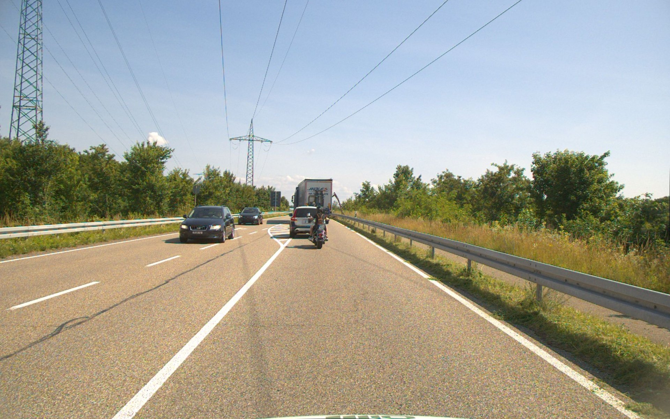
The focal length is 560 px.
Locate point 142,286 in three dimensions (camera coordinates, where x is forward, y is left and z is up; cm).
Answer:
(1060, 372, -144)

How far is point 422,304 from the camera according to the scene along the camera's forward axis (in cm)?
892

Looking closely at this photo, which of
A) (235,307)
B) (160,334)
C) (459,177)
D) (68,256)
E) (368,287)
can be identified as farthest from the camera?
(459,177)

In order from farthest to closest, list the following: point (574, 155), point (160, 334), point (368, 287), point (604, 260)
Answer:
1. point (574, 155)
2. point (604, 260)
3. point (368, 287)
4. point (160, 334)

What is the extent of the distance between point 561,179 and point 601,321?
29.5m

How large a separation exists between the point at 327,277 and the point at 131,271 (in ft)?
15.2

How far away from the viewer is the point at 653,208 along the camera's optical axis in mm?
17464

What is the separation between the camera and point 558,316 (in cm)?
752

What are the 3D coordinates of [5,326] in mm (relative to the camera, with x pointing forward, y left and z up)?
(7050, 4196, -1438)

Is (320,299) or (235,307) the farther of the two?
(320,299)

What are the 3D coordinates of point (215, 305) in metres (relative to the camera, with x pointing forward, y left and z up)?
(8.62, 1.91, -1.45)

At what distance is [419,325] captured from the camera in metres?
7.24

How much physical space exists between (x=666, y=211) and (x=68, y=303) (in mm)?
16798

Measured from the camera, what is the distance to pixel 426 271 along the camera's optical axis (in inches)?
527

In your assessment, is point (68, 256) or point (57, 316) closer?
point (57, 316)

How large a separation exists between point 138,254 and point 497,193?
118ft

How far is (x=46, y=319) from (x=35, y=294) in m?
2.44

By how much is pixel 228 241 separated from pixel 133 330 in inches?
698

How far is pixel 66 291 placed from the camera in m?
9.63

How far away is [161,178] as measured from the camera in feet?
142

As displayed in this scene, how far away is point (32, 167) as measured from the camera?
1198 inches

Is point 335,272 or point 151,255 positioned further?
point 151,255

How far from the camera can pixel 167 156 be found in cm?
4400
